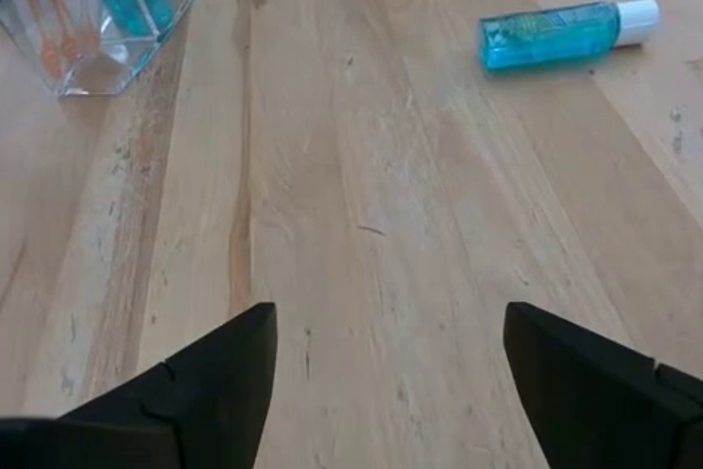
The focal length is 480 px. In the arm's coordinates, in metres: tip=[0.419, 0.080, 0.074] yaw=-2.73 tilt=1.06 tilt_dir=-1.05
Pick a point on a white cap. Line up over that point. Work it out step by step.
White cap: at (638, 23)
Where the gripper would land: (415, 426)
Gap right in the picture ~ 0.139 m
Gap up in the picture ~ 0.197 m
Picture right, in the arm's axes = (cos(yaw), sin(yaw)) = (cos(-2.73), sin(-2.73)) = (-0.916, -0.400)
Picture up, in the arm's axes = (-sin(yaw), cos(yaw)) = (0.400, -0.916)
Move = gap right * picture right + gap up * picture up = 0.139 * (-0.916, -0.400) + 0.197 * (0.400, -0.916) = (-0.049, -0.236) m
Target = tip + move = (0.419, 0.080) + (-0.049, -0.236) = (0.370, -0.156) m
Distance to move = sqrt((-0.049)**2 + (-0.236)**2) = 0.241 m
Lined up to begin with (within 0.02 m)? 0.241 >= 0.02, so no
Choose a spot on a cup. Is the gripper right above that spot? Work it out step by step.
Cup: at (87, 35)
Where the gripper would land: (415, 426)
Gap right in the picture ~ -0.183 m
Gap up in the picture ~ 0.237 m
Picture right, in the arm's axes = (cos(yaw), sin(yaw)) = (cos(-2.73), sin(-2.73)) = (-0.916, -0.400)
Picture up, in the arm's axes = (-sin(yaw), cos(yaw)) = (0.400, -0.916)
Move = gap right * picture right + gap up * picture up = -0.183 * (-0.916, -0.400) + 0.237 * (0.400, -0.916) = (0.262, -0.144) m
Target = tip + move = (0.419, 0.080) + (0.262, -0.144) = (0.681, -0.064) m
Distance to move = sqrt(0.262**2 + (-0.144)**2) = 0.299 m
Lined up (within 0.02 m)? 0.299 >= 0.02, so no
